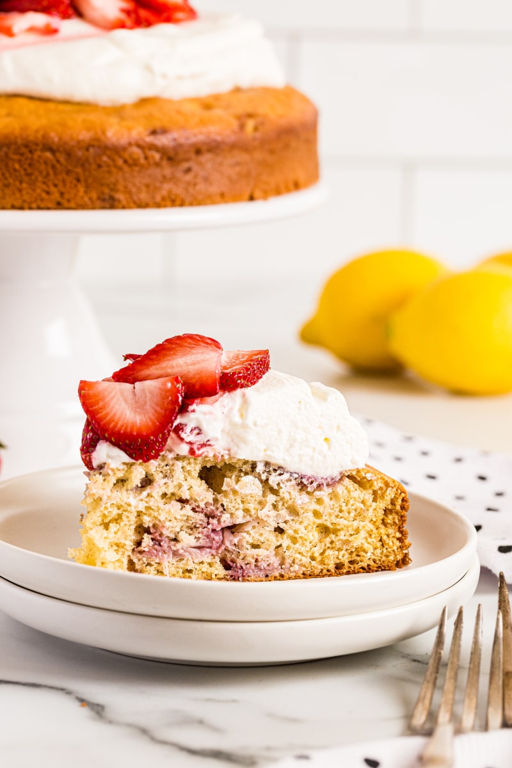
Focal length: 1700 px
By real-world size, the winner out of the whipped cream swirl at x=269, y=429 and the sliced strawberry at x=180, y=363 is the whipped cream swirl.
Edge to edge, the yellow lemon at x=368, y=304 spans 2.6 in.
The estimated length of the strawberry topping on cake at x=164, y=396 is 2.4 in.
